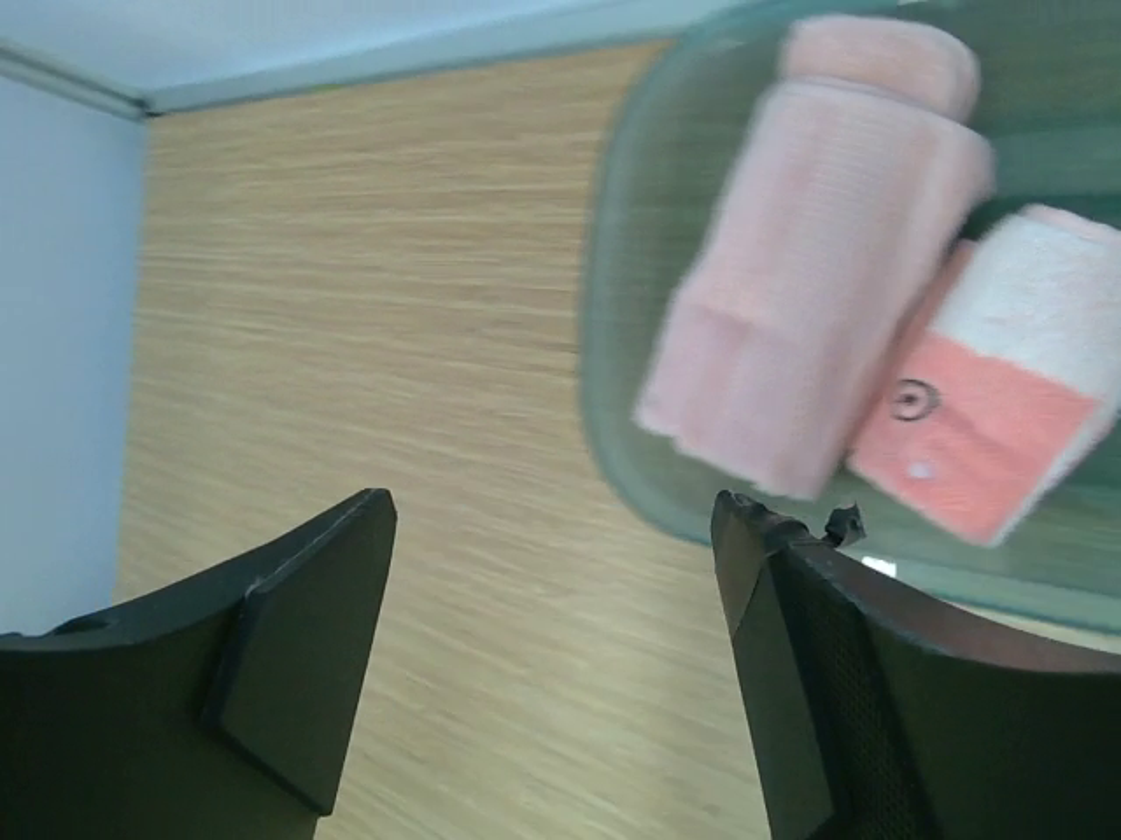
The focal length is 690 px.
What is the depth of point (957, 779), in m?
0.062
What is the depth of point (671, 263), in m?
0.408
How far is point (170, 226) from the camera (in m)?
0.702
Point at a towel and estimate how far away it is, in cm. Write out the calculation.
Position in the image: (853, 184)
Endpoints: (721, 200), (922, 293)
Span in the image = sqrt((922 - 721)^2 + (293 - 200)^2) = 221 px
Actual span: about 9.5 cm
Distance = focal length * actual span / span in the image = 690 * 9.5 / 221 = 29.7 cm
